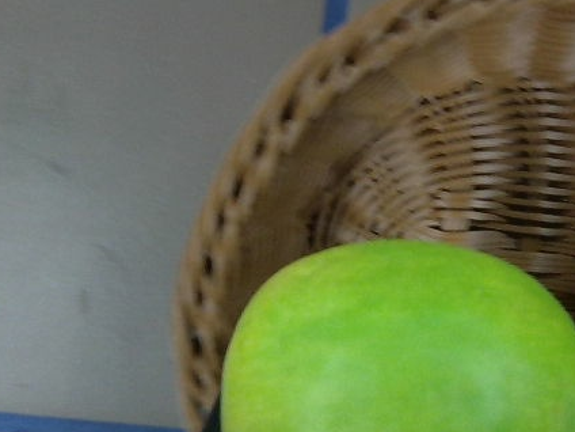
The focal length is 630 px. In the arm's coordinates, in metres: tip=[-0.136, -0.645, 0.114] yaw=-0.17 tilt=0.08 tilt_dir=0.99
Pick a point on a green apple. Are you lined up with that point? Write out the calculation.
Green apple: pixel (398, 370)
Where the gripper would land: (403, 401)
Error right in the image ≈ -0.004 m
Error up in the image ≈ 0.017 m
Image right, in the arm's axes = (cos(yaw), sin(yaw)) = (cos(-0.17), sin(-0.17)) = (0.986, -0.169)
Image up, in the arm's axes = (-sin(yaw), cos(yaw)) = (0.169, 0.986)
Move = error right * image right + error up * image up = -0.004 * (0.986, -0.169) + 0.017 * (0.169, 0.986) = (-0.001, 0.017) m
Target = tip + move = (-0.136, -0.645) + (-0.001, 0.017) = (-0.137, -0.628) m
Length of the move = sqrt((-0.001)^2 + 0.017^2) = 0.017 m
Lined up (within 0.02 m)? 0.017 < 0.02, so yes
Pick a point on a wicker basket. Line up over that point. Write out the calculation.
Wicker basket: pixel (551, 112)
Where the gripper would land: (403, 401)
Error right in the image ≈ 0.073 m
Error up in the image ≈ 0.078 m
Image right, in the arm's axes = (cos(yaw), sin(yaw)) = (cos(-0.17), sin(-0.17)) = (0.986, -0.169)
Image up, in the arm's axes = (-sin(yaw), cos(yaw)) = (0.169, 0.986)
Move = error right * image right + error up * image up = 0.073 * (0.986, -0.169) + 0.078 * (0.169, 0.986) = (0.085, 0.065) m
Target = tip + move = (-0.136, -0.645) + (0.085, 0.065) = (-0.051, -0.580) m
Length of the move = sqrt(0.085^2 + 0.065^2) = 0.107 m
Lined up before moving (within 0.02 m)? 0.107 >= 0.02, so no
